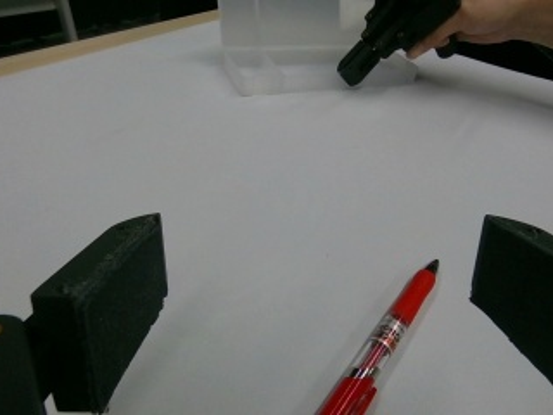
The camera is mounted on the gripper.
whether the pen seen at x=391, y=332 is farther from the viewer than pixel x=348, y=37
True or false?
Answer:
False
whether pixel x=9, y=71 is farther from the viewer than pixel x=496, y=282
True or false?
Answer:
True
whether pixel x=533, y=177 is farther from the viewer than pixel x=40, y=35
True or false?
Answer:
False
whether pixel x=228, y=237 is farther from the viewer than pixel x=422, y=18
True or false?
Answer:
False
